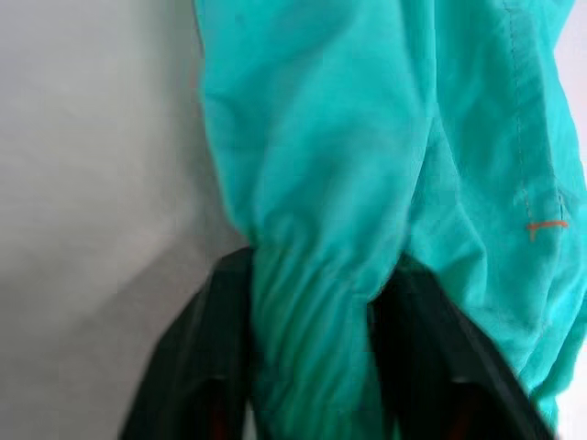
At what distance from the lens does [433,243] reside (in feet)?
0.319

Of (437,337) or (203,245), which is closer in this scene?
(437,337)

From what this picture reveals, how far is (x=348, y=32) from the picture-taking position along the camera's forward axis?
8.5cm

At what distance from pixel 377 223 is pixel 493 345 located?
0.031 meters

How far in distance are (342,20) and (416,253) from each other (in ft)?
0.200

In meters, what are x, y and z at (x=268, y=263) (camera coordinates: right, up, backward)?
(-0.005, -0.009, -0.070)

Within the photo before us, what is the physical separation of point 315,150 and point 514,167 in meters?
0.073

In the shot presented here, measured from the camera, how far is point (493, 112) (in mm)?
114

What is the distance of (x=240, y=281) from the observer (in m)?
0.069

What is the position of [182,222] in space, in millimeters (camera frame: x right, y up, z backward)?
(-28, -1, -91)

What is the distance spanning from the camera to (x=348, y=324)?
65mm

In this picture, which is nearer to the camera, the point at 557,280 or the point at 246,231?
the point at 246,231

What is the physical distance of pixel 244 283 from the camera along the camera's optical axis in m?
0.069

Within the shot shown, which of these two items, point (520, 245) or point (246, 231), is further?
point (520, 245)

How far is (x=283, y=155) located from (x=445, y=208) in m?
0.050

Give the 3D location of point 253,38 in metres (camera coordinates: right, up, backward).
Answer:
(-0.009, 0.043, -0.085)

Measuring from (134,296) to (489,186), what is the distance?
10.6 centimetres

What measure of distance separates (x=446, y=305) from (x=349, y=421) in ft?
0.088

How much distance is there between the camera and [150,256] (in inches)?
3.43

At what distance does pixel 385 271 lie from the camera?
0.233 ft

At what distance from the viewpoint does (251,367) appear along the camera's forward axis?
0.066m
